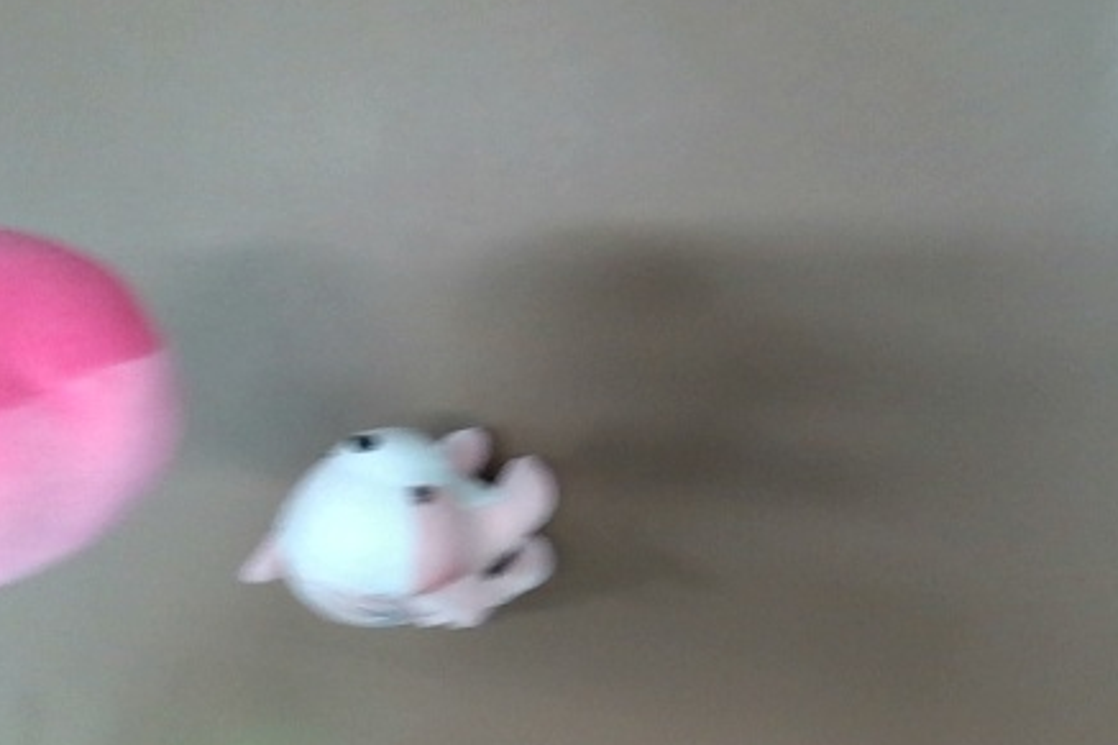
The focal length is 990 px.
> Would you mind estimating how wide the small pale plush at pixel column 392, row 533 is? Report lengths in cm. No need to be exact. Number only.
11
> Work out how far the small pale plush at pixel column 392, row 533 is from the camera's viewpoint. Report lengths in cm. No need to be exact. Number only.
54
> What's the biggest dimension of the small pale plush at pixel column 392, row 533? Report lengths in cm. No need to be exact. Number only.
16
